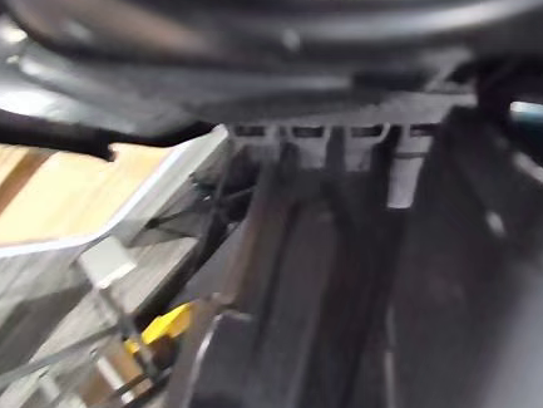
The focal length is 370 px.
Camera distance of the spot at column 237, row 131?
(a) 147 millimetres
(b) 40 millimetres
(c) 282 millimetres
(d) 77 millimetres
(d)

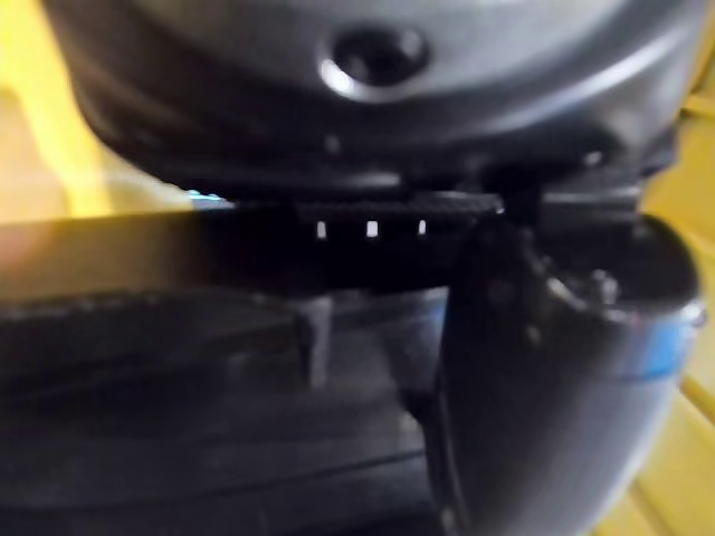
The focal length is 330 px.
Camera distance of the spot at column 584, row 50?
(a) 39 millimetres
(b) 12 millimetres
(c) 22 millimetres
(a)

